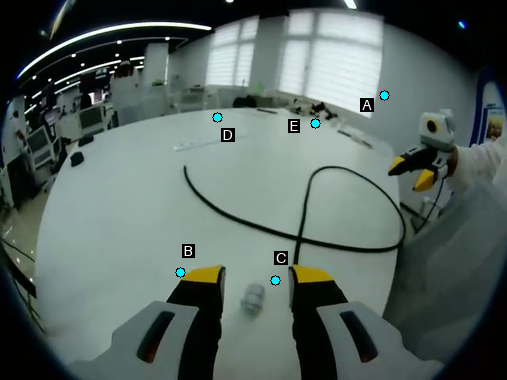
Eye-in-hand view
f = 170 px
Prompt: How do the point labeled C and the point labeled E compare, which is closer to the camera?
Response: point labeled C

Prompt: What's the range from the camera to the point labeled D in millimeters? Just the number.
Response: 859

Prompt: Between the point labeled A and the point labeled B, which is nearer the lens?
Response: point labeled B

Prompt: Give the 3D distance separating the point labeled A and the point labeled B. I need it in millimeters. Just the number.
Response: 2500

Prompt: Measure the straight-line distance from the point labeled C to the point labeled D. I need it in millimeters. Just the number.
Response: 885

